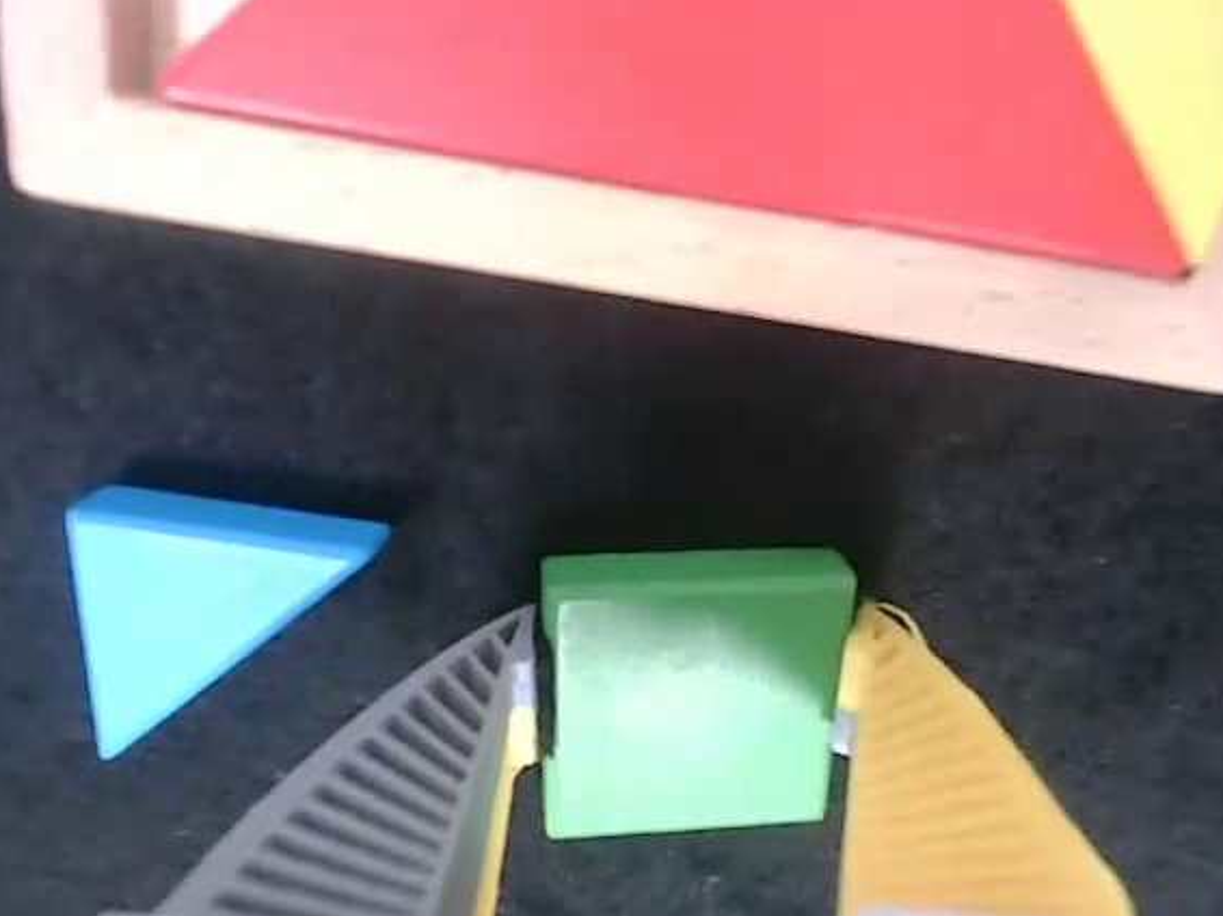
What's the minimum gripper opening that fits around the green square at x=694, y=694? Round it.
I'd estimate 0.03 metres.

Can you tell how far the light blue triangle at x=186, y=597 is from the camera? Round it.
Depth: 0.11 metres.

